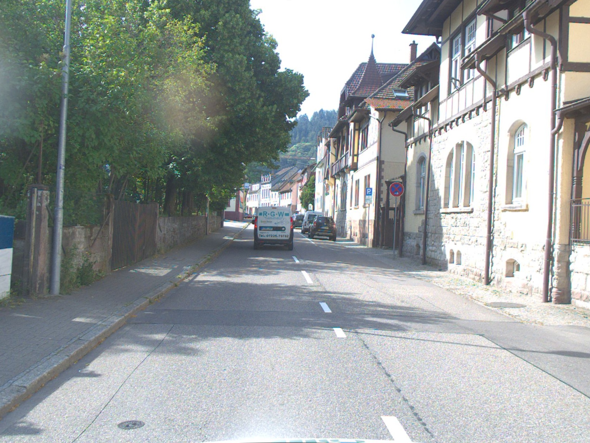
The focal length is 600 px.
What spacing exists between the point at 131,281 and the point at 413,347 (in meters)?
6.45

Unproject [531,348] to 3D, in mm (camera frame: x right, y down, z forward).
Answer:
(2936, 1497, 7437)

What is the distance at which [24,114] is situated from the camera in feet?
30.0

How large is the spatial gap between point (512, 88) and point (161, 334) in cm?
1103

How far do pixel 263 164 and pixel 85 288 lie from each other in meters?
23.7

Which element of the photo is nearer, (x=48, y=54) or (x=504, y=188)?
(x=48, y=54)

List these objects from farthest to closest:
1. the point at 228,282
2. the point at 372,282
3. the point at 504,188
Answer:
the point at 504,188 → the point at 372,282 → the point at 228,282

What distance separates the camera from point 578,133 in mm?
12001

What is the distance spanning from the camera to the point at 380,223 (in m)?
33.5

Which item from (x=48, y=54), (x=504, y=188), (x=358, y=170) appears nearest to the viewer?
(x=48, y=54)

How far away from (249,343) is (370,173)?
28.8 meters

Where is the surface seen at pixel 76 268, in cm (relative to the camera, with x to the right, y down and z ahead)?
(-392, 81, 1066)

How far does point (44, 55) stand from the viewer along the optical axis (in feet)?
34.3

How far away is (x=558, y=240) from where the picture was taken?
39.8 ft

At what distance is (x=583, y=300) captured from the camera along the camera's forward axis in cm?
1157

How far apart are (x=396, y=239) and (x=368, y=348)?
83.3 ft

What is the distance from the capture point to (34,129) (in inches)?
386

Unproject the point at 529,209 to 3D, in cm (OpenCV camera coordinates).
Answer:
(529, -25, 1349)

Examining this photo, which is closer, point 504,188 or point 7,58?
point 7,58

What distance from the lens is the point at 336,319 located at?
8.74 meters

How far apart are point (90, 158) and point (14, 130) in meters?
1.26

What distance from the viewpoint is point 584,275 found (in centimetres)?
1153

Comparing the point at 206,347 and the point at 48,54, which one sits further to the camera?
the point at 48,54
